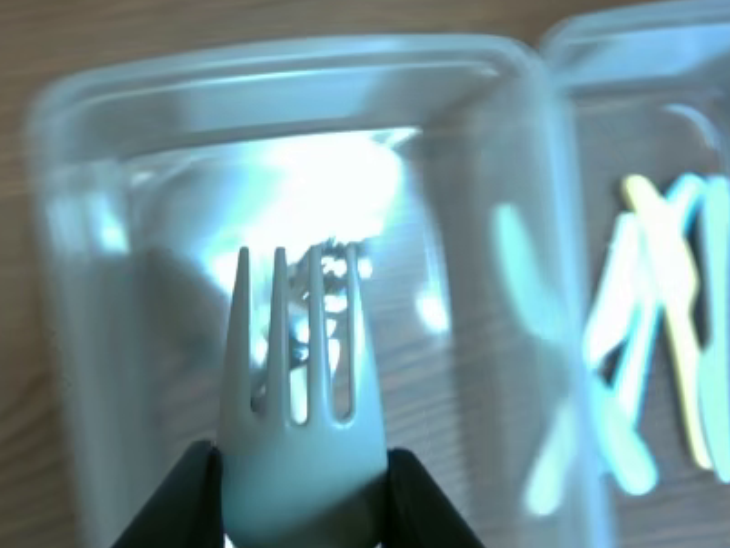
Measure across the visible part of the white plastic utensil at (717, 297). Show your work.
Physical size ≈ 18.0 cm
Opposite edges: (717, 178), (719, 479)
Size in pixels = √((719 − 717)² + (479 − 178)²) = 301 px
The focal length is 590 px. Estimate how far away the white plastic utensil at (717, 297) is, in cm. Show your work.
Depth = focal length × physical size ÷ size in pixels = 590 × 18.0 ÷ 301 = 35.3 cm
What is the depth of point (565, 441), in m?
0.24
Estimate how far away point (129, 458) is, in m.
0.30
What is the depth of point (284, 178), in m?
0.31
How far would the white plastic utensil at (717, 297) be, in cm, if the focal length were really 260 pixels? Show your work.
Depth = focal length × physical size ÷ size in pixels = 260 × 18.0 ÷ 301 = 15.5 cm
